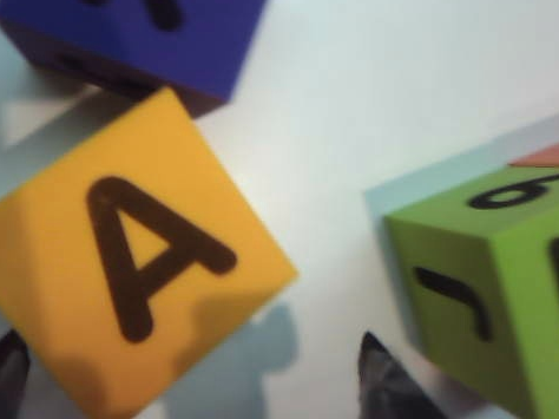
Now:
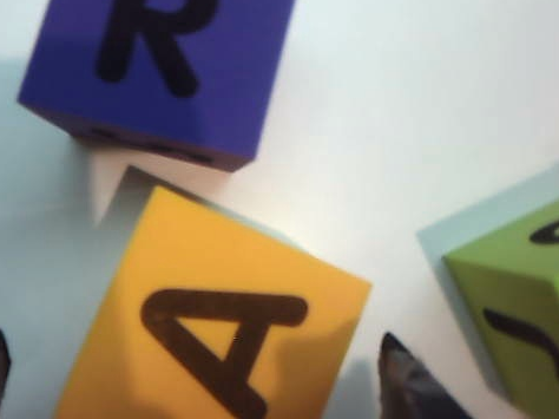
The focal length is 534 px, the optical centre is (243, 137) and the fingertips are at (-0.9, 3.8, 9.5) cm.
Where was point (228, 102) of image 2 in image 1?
[209, 40]
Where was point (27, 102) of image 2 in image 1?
out of view
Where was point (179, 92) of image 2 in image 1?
[162, 25]
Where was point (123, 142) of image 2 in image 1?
[88, 75]
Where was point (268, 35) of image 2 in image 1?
out of view
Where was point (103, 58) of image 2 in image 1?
out of view
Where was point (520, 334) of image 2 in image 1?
[446, 291]
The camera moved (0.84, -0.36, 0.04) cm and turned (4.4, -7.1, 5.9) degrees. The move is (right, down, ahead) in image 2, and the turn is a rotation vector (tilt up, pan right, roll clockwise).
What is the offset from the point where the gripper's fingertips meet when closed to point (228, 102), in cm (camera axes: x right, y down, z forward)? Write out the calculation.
In image 1: (209, 40)
Lens distortion: small
Corrected for the turn = (209, 40) rotated by (-4.4, 7.1, -5.9) degrees = (268, 82)
Shift in x = 268 - 228 = 40 px
Pixels from centre = 268 - 243 = 25 px
Depth = (focal length * move right - pixels from centre * move ahead) / shift = (534 * 0.84 - 25 * 0.04) / 40 = (448.56 - 1) / 40 = 447.56 / 40 = 11.2 cm
Right of the camera = (x - centre x) * depth / focal length = (228 - 243) * 11.2 / 534 = -0.3 cm
Down from the camera = (y - centre y) * depth / focal length = (102 - 137) * 11.2 / 534 = -0.7 cm
Offset = (right, down, depth) - fingertips = (-0.3, -0.7, 11.2) - (-0.9, 3.8, 9.5) = (0.6, -4.5, 1.7) cm
Would the fingertips close on that exact spot? no
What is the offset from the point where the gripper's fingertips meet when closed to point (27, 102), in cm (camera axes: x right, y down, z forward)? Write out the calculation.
In image 1: out of view, so can't triangulate
Estimated depth: about 10.5 cm
Right of the camera = (x - centre x) * depth / focal length = (27 - 243) * 10.5 / 534 = -4.2 cm
Down from the camera = (y - centre y) * depth / focal length = (102 - 137) * 10.5 / 534 = -0.7 cm
Offset = (right, down, depth) - fingertips = (-4.2, -0.7, 10.5) - (-0.9, 3.8, 9.5) = (-3.3, -4.5, 1.0) cm
Would the fingertips close on that exact spot? no
